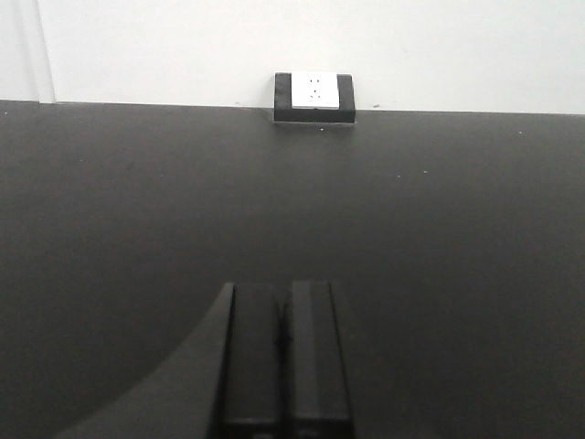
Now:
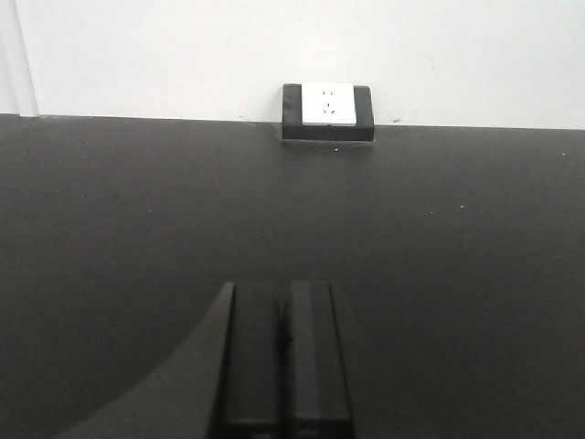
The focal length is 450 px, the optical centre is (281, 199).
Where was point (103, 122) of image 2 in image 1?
[114, 108]
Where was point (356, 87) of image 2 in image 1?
[339, 75]
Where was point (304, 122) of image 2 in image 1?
[294, 106]
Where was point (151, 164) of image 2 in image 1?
[159, 141]
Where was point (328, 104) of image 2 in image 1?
[315, 90]
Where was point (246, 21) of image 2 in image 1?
[241, 17]
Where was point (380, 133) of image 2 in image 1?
[361, 116]
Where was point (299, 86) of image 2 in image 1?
[289, 75]
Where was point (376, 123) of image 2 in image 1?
[357, 107]
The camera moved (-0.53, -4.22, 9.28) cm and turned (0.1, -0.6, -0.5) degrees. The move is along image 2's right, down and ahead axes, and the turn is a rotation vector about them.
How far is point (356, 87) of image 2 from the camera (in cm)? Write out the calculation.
Same point in image 1: (339, 75)
Lens distortion: small
Corrected for the turn = (339, 75) rotated by (-0.1, 0.6, 0.5) degrees = (345, 76)
Disparity in x = 345 - 356 = -11 px
Pixels from centre = 345 - 281 = 64 px
Depth = (focal length × move right - pixels from centre × move ahead) / disparity = (450 × (-0.53) - 64 × 9.28) / (-11) = (-238.5 - 593.92) / (-11) = -832.42 / (-11) = 75.7 cm
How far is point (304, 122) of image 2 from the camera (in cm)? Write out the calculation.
Same point in image 1: (294, 106)
Lens distortion: small
Corrected for the turn = (294, 106) rotated by (-0.1, 0.6, 0.5) degrees = (300, 107)
Disparity in y = 107 - 122 = -15 px
Pixels from centre = 107 - 199 = -92 px
Depth = (focal length × move down - pixels from centre × move ahead) / disparity = (450 × (-4.22) - (-92) × 9.28) / (-15) = (-1899 - (-853.76)) / (-15) = -1045.24 / (-15) = 69.7 cm
